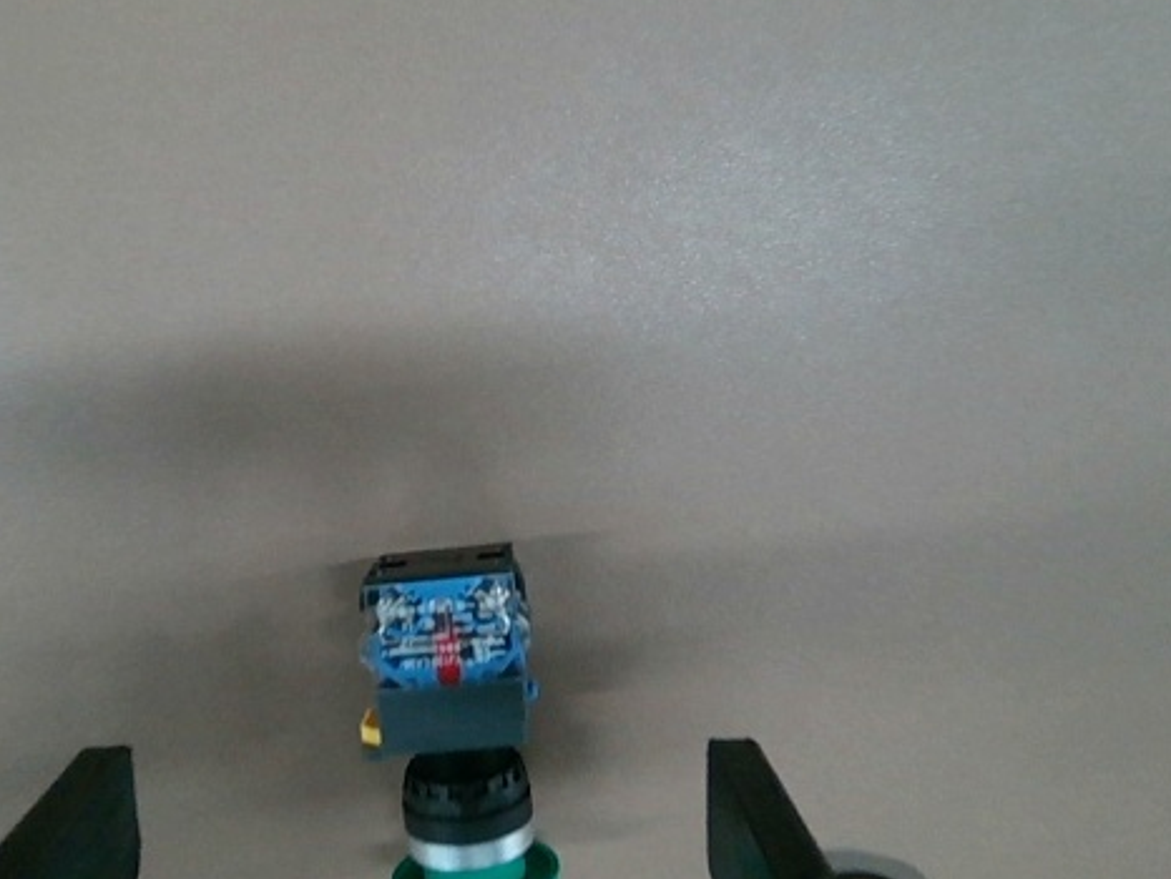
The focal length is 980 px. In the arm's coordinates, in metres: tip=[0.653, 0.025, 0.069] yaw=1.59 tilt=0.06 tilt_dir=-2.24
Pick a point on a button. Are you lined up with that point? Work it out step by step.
Button: at (456, 742)
Where the gripper would land: (441, 677)
Error right in the image ≈ 0.003 m
Error up in the image ≈ -0.014 m
Image right, in the arm's axes = (cos(yaw), sin(yaw)) = (cos(1.59), sin(1.59)) = (-0.019, 1.000)
Image up, in the arm's axes = (-sin(yaw), cos(yaw)) = (-1.000, -0.019)
Move = error right × image right + error up × image up = 0.003 × (-0.019, 1.000) + (-0.014) × (-1.000, -0.019) = (0.014, 0.003) m
New position = tip + move = (0.653, 0.025) + (0.014, 0.003) = (0.667, 0.028) m
Length of the move = √(0.014² + 0.003²) = 0.014 m
Lined up (within 0.02 m)? 0.014 < 0.02, so yes
